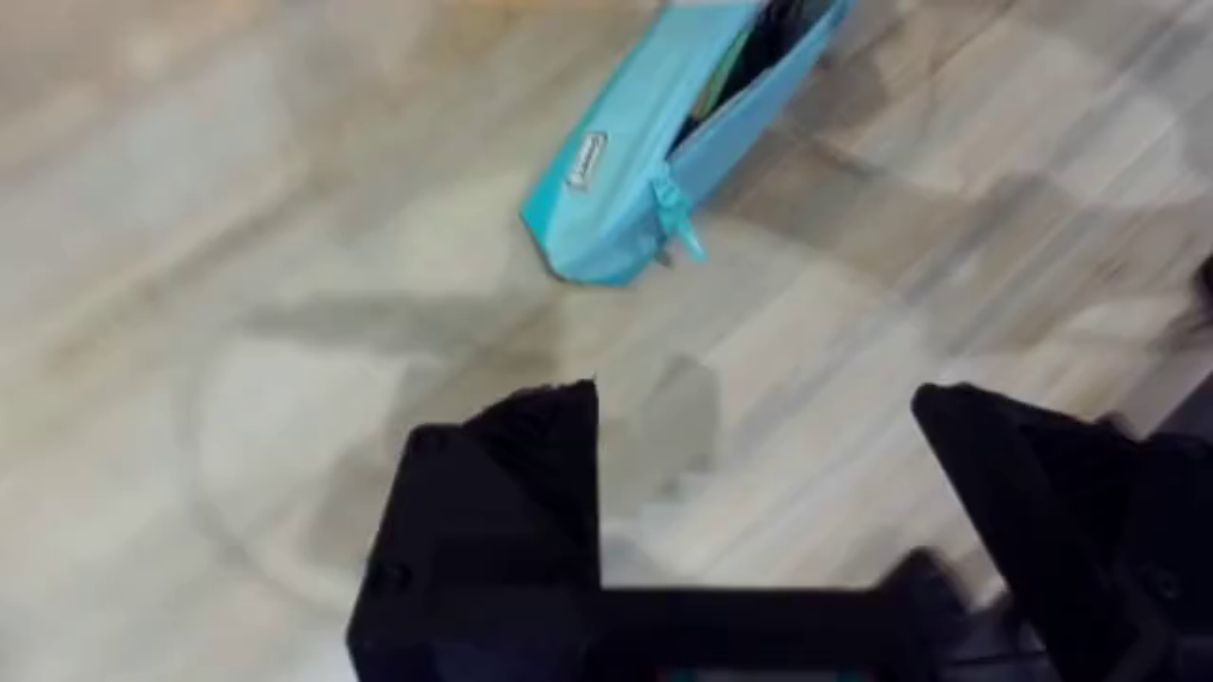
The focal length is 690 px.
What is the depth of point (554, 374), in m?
0.41
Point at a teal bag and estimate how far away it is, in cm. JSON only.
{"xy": [647, 160], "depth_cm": 32.8}
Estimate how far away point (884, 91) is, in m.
0.47
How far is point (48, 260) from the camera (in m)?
0.35
